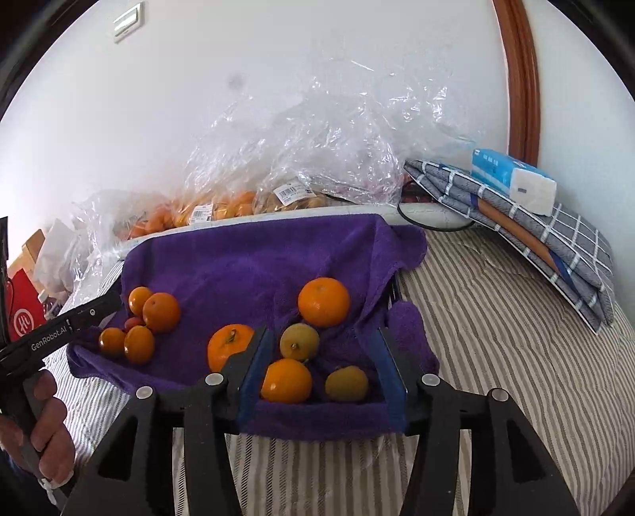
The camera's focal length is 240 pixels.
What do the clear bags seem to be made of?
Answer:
Thin, clear plastic
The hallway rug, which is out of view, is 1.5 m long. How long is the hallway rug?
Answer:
The hallway rug is 1.5 m long.
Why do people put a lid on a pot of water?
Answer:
A lid traps heat so the water boils faster.
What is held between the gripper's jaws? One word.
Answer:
Nothing
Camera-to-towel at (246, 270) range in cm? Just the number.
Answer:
25.6
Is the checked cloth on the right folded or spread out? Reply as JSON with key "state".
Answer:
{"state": "folded"}
